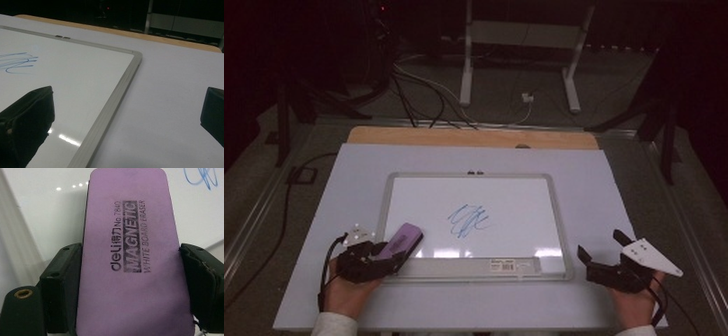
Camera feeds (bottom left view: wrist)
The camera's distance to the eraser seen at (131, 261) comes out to 93 millimetres.
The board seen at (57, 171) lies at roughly 166 millimetres from the camera.
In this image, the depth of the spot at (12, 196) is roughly 142 millimetres.
